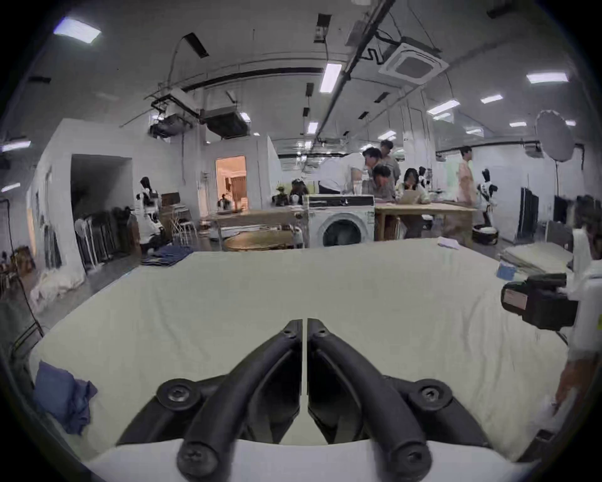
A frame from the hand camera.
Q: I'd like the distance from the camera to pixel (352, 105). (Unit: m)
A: 6.548 m
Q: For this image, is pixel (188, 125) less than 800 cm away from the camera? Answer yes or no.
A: yes
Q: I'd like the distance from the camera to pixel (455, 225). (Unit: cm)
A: 355.9 cm
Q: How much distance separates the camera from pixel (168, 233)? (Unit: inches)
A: 116.7 in
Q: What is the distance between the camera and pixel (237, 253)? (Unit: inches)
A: 38.1 in
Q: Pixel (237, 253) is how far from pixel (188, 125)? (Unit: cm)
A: 584.1 cm
